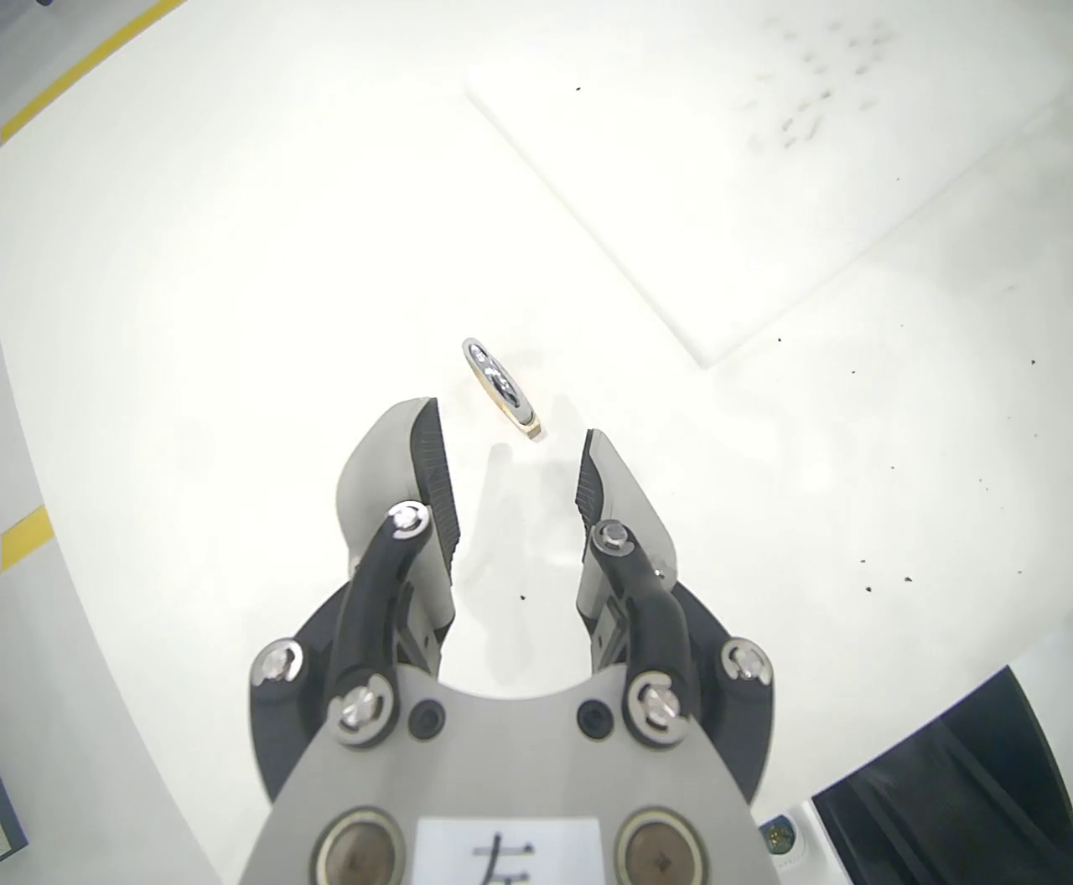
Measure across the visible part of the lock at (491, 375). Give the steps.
Real size ≈ 5.4 cm
Endpoints: (464, 340), (537, 434)
Size in pixels = √((537 - 464)² + (434 - 340)²) = 119 px
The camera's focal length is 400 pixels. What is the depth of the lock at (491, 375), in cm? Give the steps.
Depth = focal length × real size / size in pixels = 400 × 5.4 / 119 = 18.2 cm
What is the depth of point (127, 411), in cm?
21.4
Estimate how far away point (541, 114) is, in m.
0.20
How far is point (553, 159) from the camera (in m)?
0.20
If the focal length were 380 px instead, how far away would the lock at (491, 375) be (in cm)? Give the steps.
Depth = focal length × real size / size in pixels = 380 × 5.4 / 119 = 17.2 cm
